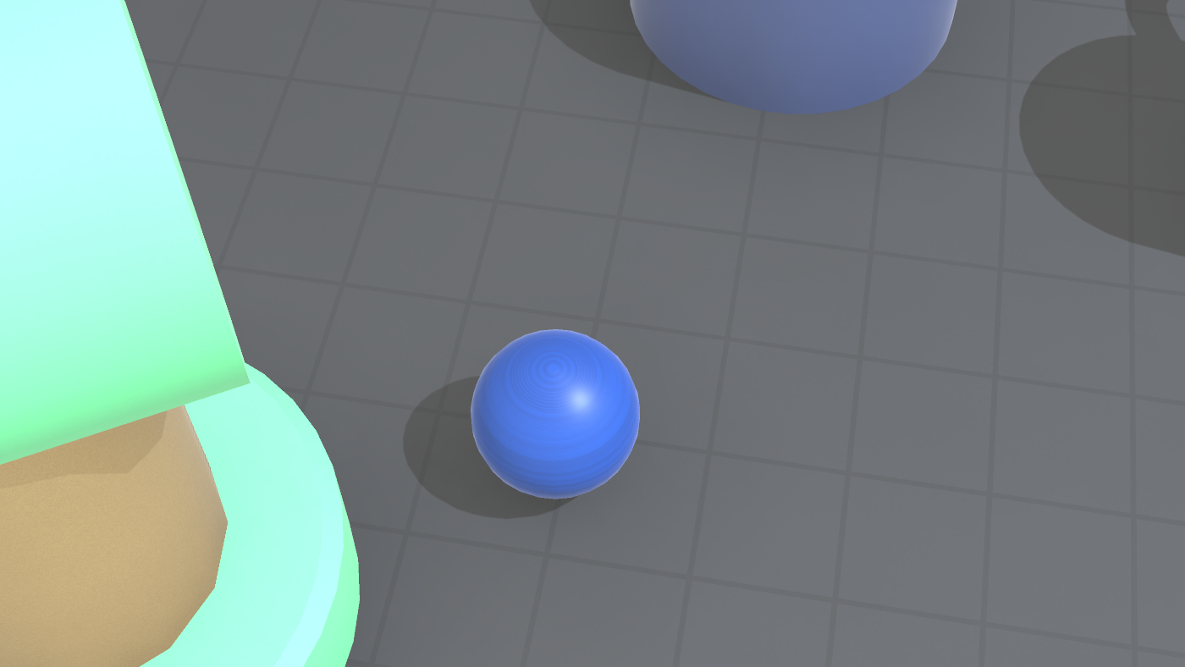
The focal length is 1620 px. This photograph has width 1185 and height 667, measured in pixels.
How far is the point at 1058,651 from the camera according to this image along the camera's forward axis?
1.209ft

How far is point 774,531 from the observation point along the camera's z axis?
38.6 cm

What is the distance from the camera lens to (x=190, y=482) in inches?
12.60

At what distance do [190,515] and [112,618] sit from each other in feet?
0.080

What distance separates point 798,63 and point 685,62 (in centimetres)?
3.5

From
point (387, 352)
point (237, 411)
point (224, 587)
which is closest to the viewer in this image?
point (224, 587)

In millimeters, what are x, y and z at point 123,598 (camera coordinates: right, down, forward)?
(-90, 51, 309)

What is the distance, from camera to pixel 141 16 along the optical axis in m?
0.483

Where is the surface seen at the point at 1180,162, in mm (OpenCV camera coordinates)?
(163, -47, 448)

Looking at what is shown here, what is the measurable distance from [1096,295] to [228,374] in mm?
257

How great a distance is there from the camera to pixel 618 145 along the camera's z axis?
0.453m

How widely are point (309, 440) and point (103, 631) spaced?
0.067 meters

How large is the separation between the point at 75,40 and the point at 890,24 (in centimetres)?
27.0

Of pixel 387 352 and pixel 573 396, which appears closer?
pixel 573 396

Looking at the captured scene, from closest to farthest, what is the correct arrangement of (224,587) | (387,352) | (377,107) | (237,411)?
(224,587) → (237,411) → (387,352) → (377,107)

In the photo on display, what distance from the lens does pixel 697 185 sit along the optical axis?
0.445 meters

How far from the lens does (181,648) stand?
1.094ft

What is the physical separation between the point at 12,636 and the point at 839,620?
0.590 feet

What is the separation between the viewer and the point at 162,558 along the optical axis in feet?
1.032

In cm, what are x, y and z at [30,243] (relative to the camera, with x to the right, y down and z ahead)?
(-7.5, -1.2, 21.6)

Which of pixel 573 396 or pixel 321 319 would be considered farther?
pixel 321 319

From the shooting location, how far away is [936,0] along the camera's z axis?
442mm
